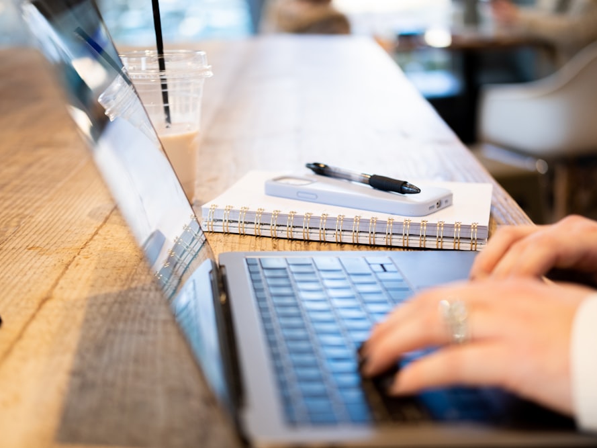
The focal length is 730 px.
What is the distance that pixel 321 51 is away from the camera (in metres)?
2.31

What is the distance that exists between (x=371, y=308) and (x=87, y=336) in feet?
0.70

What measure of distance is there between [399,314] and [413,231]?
272mm

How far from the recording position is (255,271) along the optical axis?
62 centimetres

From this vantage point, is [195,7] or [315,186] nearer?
[315,186]

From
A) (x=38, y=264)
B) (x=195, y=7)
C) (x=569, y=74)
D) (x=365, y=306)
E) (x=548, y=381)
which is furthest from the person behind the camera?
(x=195, y=7)

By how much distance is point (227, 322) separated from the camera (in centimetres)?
53

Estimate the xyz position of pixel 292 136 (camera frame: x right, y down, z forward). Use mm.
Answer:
(-10, -147, 1212)

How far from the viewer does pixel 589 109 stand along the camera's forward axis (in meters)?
2.67

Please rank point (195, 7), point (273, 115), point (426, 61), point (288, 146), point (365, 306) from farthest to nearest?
1. point (195, 7)
2. point (426, 61)
3. point (273, 115)
4. point (288, 146)
5. point (365, 306)

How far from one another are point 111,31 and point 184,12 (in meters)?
0.59

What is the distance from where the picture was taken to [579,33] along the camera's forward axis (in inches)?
138

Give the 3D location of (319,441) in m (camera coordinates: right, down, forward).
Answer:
(0.01, 0.11, 0.37)

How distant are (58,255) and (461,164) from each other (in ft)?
1.85

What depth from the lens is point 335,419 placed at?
1.28 ft

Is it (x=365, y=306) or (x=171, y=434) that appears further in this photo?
(x=365, y=306)

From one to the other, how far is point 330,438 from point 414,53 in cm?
403

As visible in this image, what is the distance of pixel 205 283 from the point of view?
59 cm

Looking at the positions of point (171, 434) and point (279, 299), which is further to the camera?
point (279, 299)

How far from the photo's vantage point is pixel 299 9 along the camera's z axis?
3.40 m

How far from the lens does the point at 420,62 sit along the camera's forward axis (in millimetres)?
4271

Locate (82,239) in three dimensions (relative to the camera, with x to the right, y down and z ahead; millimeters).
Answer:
(-227, 16, 762)

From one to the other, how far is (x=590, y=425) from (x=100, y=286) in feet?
1.35
